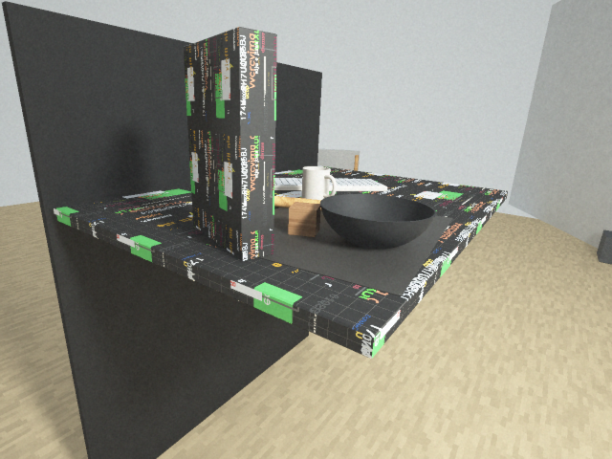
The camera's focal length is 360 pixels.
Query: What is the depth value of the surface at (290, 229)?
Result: Approx. 63.6 centimetres.
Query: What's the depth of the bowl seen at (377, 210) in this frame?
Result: Approx. 69.4 centimetres.
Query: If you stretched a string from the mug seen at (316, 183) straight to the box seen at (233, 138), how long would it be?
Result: Approx. 39.6 centimetres.
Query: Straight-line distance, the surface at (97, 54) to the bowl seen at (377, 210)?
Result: Approx. 69.0 centimetres.
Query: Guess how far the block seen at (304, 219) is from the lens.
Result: Approx. 62.6 centimetres.
